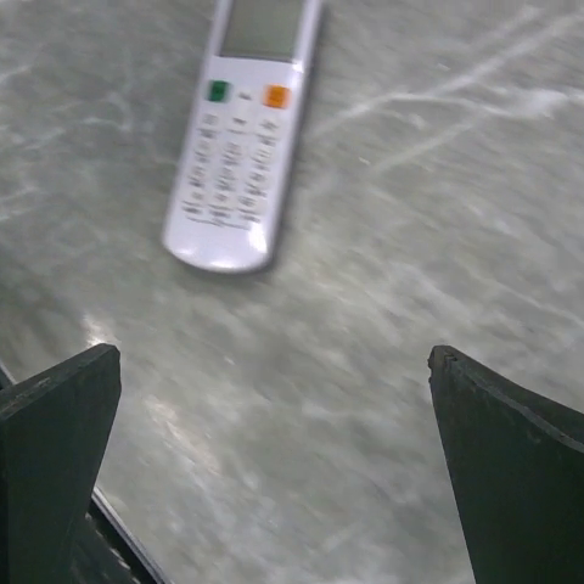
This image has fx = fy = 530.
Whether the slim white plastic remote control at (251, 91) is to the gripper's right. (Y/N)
N.

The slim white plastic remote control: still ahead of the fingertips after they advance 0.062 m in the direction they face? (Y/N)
Y.

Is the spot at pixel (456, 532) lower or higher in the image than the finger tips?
Lower.

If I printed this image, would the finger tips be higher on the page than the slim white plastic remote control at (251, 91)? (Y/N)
N.

